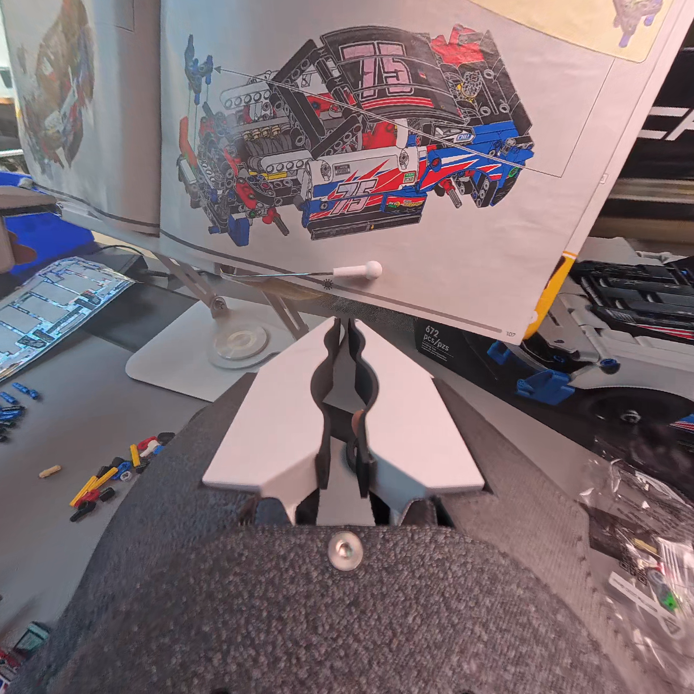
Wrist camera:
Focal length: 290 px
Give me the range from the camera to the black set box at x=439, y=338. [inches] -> About 12.7 inches.
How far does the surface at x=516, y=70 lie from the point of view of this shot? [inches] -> About 5.3 inches.
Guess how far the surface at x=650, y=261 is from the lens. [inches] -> About 6.9 inches.
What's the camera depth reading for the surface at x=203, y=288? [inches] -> About 14.4 inches.
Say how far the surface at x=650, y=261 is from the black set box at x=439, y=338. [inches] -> About 6.8 inches.
